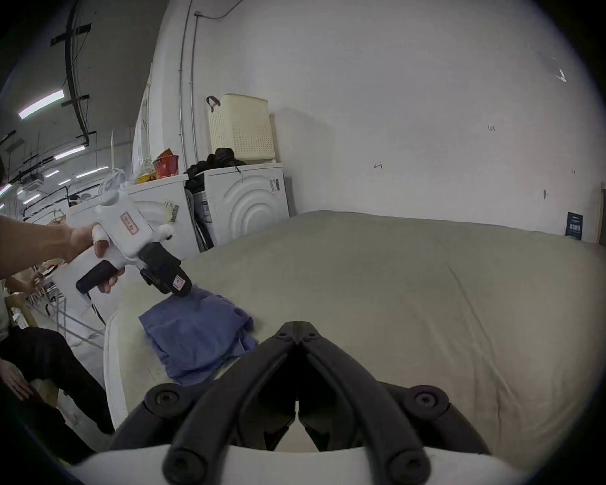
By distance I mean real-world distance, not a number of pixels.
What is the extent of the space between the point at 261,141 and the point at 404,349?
1.28 meters

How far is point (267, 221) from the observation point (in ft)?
3.61

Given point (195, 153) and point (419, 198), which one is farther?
point (195, 153)

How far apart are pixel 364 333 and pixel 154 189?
835mm

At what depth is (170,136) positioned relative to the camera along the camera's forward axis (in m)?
1.20

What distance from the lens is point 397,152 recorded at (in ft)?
2.69

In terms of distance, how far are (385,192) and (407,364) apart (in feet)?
3.04

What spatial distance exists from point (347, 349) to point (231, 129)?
1165 millimetres

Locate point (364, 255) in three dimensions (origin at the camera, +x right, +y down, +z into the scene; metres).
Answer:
(0.165, 0.036, 0.489)

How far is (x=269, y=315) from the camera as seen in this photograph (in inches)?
12.45

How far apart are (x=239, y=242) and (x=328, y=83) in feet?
3.49

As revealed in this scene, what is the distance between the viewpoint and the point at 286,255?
562 mm

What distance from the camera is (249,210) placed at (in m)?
0.99

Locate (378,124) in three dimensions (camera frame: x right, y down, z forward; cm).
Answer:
(40.5, -62.6, 81.7)

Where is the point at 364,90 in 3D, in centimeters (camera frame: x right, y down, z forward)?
(34.6, -83.7, 77.6)

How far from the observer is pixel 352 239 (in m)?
0.63

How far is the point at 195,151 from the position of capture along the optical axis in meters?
1.39

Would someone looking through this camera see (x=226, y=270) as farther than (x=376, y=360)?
Yes

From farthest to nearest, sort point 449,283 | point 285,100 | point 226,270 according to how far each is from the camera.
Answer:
point 285,100, point 226,270, point 449,283

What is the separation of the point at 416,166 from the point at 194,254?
115.2 cm

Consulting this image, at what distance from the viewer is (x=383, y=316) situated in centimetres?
26.9

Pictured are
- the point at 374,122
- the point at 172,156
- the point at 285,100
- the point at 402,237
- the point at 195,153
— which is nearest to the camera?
the point at 402,237

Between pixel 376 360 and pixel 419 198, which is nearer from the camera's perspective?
pixel 376 360
